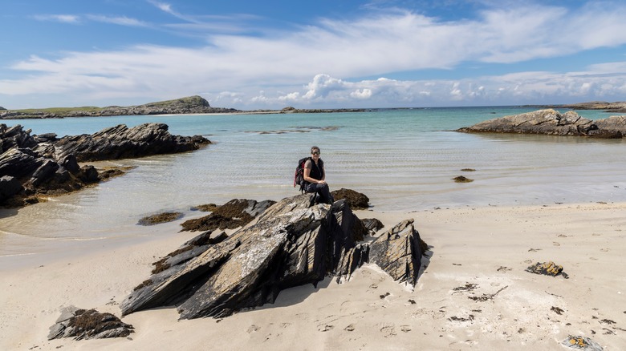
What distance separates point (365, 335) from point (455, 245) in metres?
4.71

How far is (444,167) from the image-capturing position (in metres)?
23.4

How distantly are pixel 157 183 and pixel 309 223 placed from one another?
52.1ft

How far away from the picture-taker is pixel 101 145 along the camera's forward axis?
34.1 m

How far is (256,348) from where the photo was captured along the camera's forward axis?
5484mm

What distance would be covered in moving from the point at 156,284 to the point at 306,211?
11.6 feet

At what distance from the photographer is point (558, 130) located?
47.3 m

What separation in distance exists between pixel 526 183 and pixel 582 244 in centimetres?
1007

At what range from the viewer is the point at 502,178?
19.4m

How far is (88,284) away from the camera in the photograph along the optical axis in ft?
26.7

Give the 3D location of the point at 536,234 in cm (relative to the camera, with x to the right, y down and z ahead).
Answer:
(622, 164, 984)

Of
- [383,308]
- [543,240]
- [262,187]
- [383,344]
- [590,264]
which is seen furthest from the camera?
[262,187]

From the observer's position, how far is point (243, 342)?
566 cm

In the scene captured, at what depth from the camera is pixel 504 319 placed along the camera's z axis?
224 inches

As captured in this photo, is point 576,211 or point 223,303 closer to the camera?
point 223,303

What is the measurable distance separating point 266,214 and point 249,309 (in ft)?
12.1

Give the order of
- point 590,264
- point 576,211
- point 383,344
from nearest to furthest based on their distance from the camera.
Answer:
point 383,344
point 590,264
point 576,211

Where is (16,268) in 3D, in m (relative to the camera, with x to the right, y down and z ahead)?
(-7.68, 2.40, 9.17)

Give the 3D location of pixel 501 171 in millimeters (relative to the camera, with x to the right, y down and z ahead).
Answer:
(11382, -218, 21406)

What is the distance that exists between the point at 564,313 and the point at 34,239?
566 inches

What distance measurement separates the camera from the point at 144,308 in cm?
683

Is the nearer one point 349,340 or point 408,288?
point 349,340

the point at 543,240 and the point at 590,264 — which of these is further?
the point at 543,240
